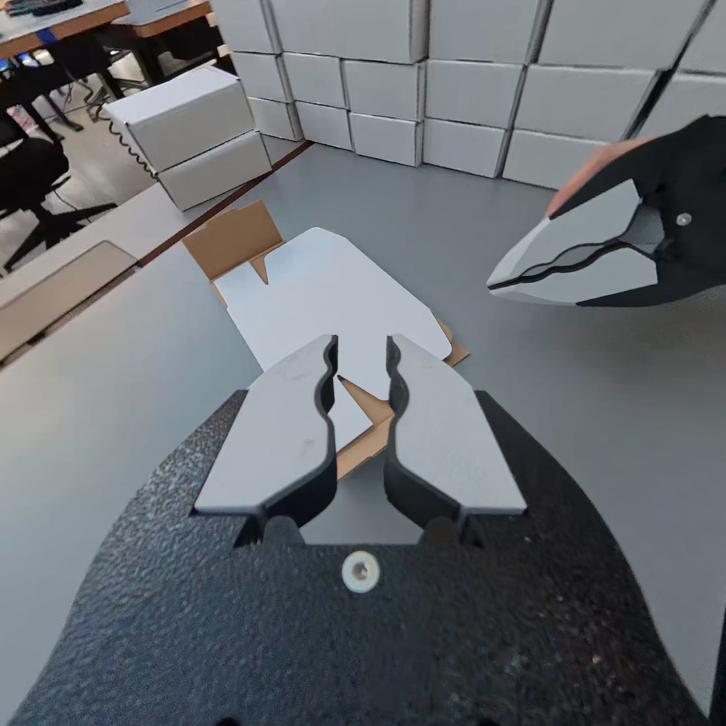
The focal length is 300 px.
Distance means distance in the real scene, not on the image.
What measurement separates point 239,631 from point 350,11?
512 millimetres

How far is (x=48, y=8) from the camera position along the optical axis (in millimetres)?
1109

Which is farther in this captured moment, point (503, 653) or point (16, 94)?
point (16, 94)

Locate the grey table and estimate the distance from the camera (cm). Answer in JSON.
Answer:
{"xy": [118, 393], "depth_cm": 29.0}

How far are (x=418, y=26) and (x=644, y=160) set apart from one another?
296 mm

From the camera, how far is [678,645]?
0.155m

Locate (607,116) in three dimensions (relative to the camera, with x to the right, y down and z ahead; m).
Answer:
(0.232, -0.233, 0.289)

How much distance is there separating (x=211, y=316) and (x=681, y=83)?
0.463 m

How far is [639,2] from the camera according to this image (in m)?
0.234

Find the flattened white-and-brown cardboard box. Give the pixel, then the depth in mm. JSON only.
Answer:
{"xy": [329, 295], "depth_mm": 310}

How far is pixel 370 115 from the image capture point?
0.408 meters

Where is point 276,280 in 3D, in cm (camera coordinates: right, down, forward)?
(-9.4, -9.0, 33.3)

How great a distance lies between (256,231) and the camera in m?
0.355

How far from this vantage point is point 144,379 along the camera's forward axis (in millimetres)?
295

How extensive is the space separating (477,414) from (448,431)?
11 mm

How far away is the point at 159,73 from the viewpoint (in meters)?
1.416

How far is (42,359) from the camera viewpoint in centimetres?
32.7

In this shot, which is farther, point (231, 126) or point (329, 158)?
point (329, 158)

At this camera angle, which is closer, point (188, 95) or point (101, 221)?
point (188, 95)
